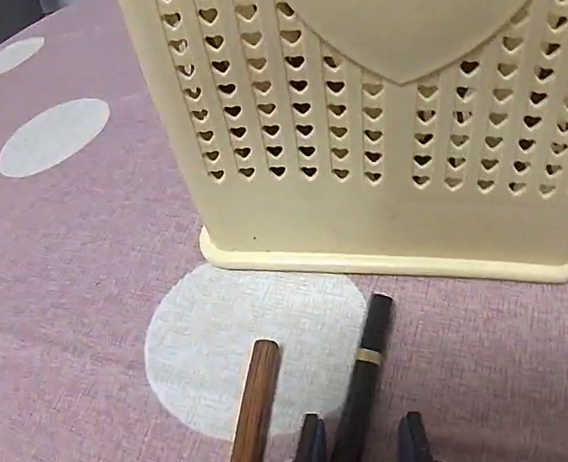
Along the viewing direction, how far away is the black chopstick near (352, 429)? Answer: 121 mm
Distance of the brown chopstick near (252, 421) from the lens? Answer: 128 mm
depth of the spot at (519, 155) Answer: 119 mm
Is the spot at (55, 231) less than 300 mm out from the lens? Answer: yes
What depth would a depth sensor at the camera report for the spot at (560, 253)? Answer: 142 mm
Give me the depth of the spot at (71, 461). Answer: 129 mm
